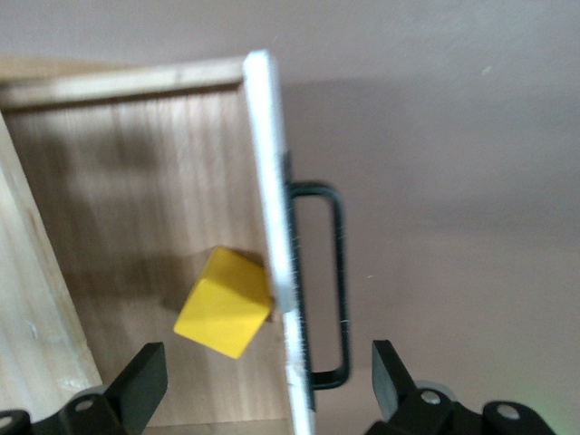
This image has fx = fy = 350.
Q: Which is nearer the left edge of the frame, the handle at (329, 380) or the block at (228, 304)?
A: The block.
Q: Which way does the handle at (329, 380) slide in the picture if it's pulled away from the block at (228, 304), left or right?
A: Right.
